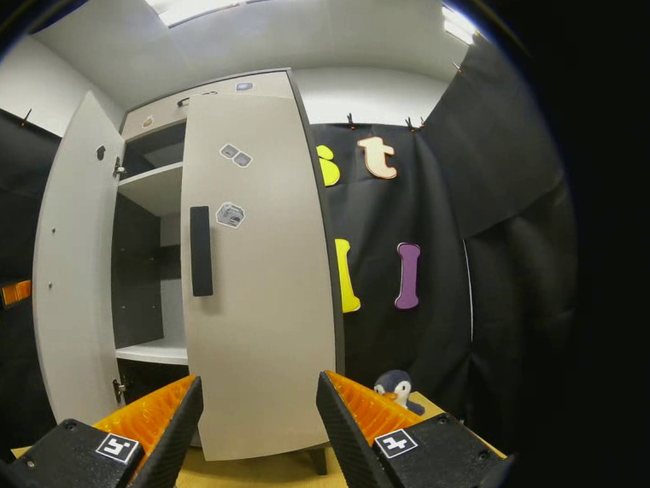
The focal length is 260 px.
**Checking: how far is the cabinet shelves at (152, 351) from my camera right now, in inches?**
17.3 in

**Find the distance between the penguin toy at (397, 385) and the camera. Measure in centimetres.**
47.5 cm

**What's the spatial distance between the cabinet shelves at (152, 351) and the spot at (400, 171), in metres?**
1.271 m

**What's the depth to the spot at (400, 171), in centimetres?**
117.8 cm

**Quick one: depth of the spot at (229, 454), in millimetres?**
280 mm

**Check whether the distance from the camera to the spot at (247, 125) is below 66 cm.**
Yes

